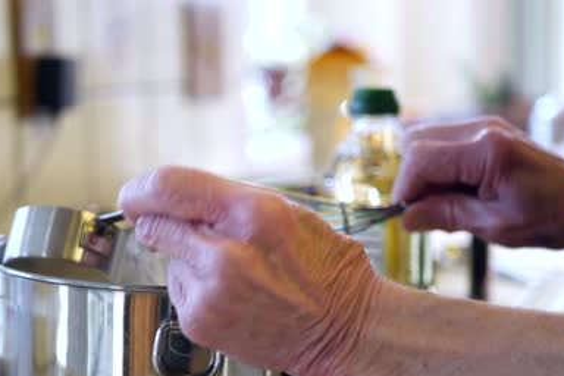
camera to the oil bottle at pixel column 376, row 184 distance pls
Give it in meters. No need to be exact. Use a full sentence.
The range from the camera to the oil bottle at pixel column 376, row 184 is 1.3 m.
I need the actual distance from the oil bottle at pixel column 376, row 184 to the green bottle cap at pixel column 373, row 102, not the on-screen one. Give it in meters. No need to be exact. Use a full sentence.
In the real scene, the oil bottle at pixel column 376, row 184 and the green bottle cap at pixel column 373, row 102 are separated by 0.1 m, point to point.
